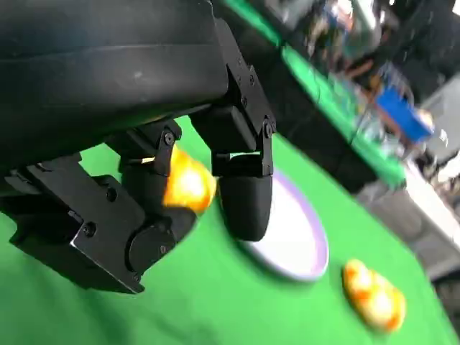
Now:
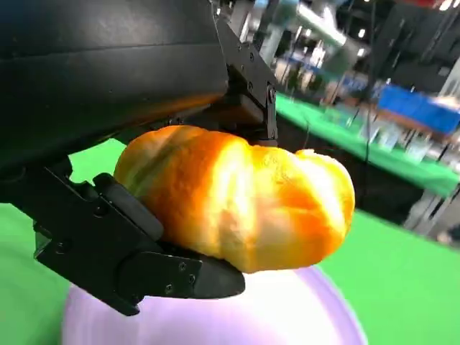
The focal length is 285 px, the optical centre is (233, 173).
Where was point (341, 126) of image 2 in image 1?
[342, 108]
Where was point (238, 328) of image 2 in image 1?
[275, 225]
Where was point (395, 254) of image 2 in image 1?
[346, 214]
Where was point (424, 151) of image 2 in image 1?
[392, 150]
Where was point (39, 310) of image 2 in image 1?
hidden
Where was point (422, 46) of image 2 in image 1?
[436, 49]
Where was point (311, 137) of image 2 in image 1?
[316, 110]
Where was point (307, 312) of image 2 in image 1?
[303, 227]
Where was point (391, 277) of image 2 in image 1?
[341, 225]
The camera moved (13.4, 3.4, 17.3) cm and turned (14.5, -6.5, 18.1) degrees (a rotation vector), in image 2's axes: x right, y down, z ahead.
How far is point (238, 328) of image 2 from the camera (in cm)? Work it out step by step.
Match in image 1: (275, 225)
Lens distortion: small
Corrected for the turn = (275, 225) rotated by (-14.5, 6.5, -18.1) degrees = (341, 283)
Disparity in x = 341 - 238 = 103 px
Pixels from centre = 341 - 233 = 108 px
Depth = (focal length * move right - pixels from centre * move ahead) / disparity = (285 * 13.4 - 108 * 17.3) / 103 = (3819 - 1868.4) / 103 = 1950.6 / 103 = 18.9 cm
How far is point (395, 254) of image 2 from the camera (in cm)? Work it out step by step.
Match in image 1: (346, 214)
Lens distortion: small
Corrected for the turn = (346, 214) rotated by (-14.5, 6.5, -18.1) degrees = (413, 247)
Disparity in x = 413 - 395 = 18 px
Pixels from centre = 413 - 233 = 180 px
Depth = (focal length * move right - pixels from centre * move ahead) / disparity = (285 * 13.4 - 180 * 17.3) / 18 = (3819 - 3114) / 18 = 705 / 18 = 39.2 cm
